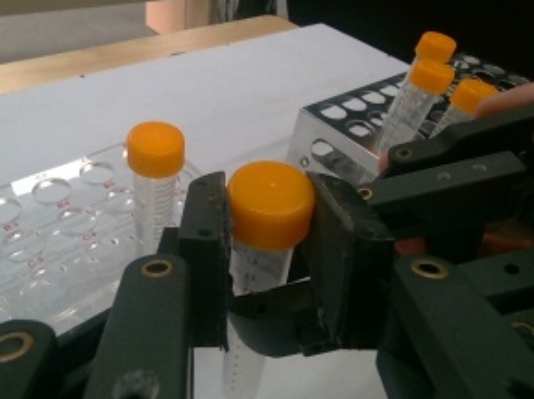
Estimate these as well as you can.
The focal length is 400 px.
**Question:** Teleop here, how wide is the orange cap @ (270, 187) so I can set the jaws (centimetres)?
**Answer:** about 2.0 centimetres

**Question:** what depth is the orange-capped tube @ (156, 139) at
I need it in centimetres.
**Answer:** about 14.4 centimetres

